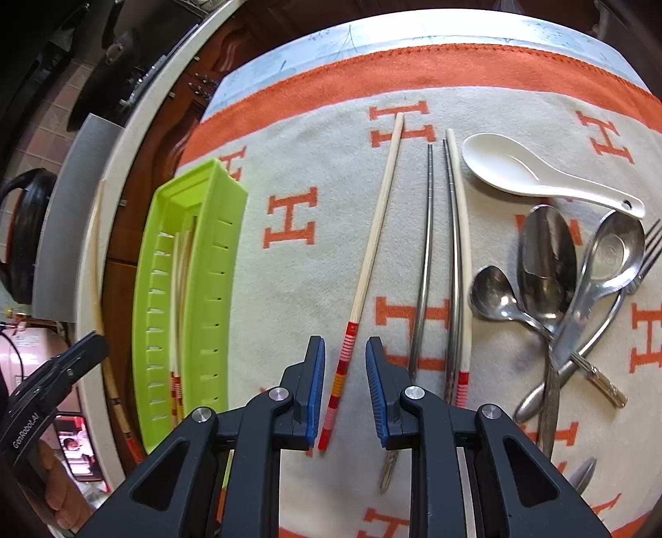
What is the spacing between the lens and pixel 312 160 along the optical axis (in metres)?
0.178

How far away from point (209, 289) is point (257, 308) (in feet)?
0.132

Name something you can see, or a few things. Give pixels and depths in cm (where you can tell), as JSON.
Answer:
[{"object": "white ceramic spoon", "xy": [521, 174], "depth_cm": 11.2}, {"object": "fork", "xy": [650, 248]}, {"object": "striped-end chopstick", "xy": [373, 231], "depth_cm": 15.0}]

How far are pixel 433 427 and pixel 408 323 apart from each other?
0.078 meters

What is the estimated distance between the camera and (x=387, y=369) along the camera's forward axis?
0.094 meters

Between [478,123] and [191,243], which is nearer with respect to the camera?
[478,123]

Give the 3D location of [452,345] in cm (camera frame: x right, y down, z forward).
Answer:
(5.8, 3.3, 12.4)

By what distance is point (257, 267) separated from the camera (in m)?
0.185

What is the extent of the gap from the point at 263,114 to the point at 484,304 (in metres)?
0.266

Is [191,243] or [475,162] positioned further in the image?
[191,243]

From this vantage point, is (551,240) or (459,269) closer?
(551,240)

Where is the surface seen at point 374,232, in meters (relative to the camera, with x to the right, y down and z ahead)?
(0.019, -0.031, 0.150)

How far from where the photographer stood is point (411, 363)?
132mm

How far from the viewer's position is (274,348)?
0.170m

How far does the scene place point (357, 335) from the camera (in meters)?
0.147

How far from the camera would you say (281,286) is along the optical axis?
6.84 inches

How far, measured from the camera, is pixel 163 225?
0.716 ft

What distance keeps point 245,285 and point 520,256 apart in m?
0.185
